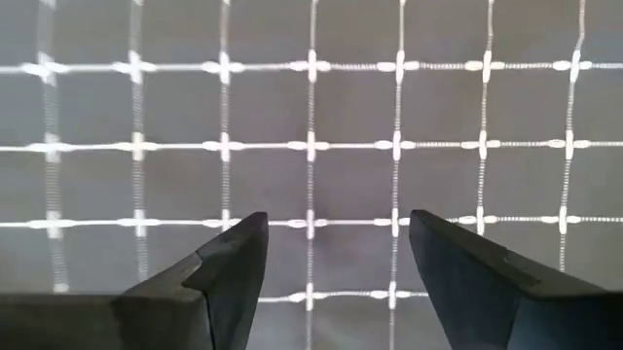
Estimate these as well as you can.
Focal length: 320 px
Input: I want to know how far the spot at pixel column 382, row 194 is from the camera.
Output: 14 cm
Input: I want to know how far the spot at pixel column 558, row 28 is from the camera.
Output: 13 cm
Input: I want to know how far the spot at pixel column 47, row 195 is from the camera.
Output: 14 cm
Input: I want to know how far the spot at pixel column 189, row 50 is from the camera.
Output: 13 cm
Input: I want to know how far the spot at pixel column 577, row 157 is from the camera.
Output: 13 cm
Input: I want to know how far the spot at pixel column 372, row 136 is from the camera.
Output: 13 cm
